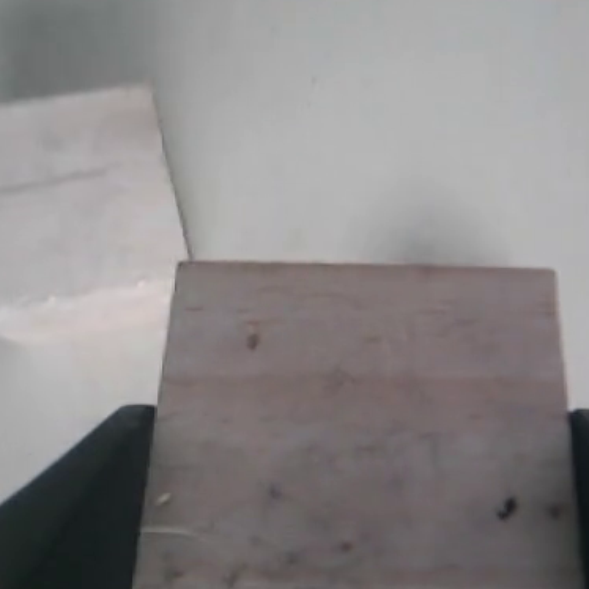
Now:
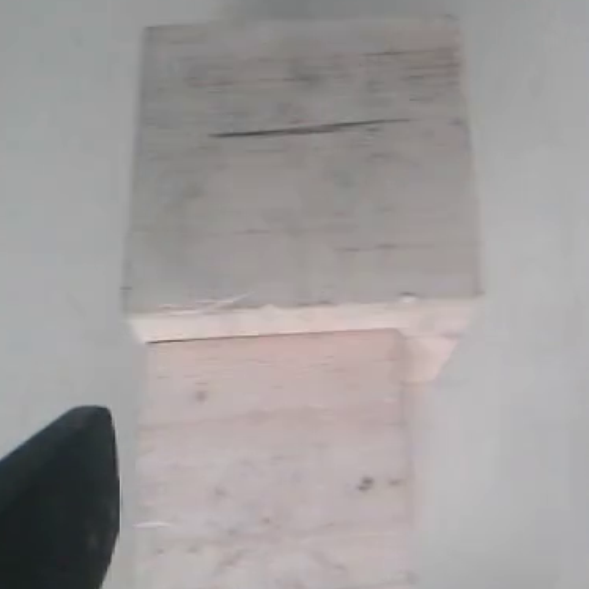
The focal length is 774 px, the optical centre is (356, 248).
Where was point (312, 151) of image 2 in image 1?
[60, 194]
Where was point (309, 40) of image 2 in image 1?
[42, 112]
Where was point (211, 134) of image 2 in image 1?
out of view
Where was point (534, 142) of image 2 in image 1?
[244, 118]
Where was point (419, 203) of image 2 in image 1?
[138, 217]
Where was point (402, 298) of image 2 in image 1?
[136, 281]
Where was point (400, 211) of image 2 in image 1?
[127, 224]
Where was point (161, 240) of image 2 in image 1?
out of view
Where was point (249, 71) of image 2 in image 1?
[4, 143]
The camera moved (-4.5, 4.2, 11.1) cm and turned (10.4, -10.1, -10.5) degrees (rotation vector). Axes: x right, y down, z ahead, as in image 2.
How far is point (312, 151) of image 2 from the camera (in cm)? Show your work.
In image 1: (60, 194)
Lens distortion: small
Without the rotation = (60, 194) rotated by (-10.4, 10.1, 10.5) degrees = (209, 295)
Disparity in y = 295 - 151 = 144 px
Pixels from centre = 295 - 248 = 47 px
Depth = (focal length × move down - pixels from centre × move ahead) / disparity = (774 × 4.2 - 47 × 11.1) / 144 = (3250.8 - 521.7) / 144 = 2729.1 / 144 = 19.0 cm
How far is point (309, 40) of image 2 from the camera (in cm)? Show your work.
In image 1: (42, 112)
Lens distortion: small
Without the rotation = (42, 112) rotated by (-10.4, 10.1, 10.5) degrees = (211, 218)
Disparity in y = 218 - 40 = 178 px
Pixels from centre = 218 - 248 = -30 px
Depth = (focal length × move down - pixels from centre × move ahead) / disparity = (774 × 4.2 - (-30) × 11.1) / 178 = (3250.8 - (-333)) / 178 = 3583.8 / 178 = 20.1 cm
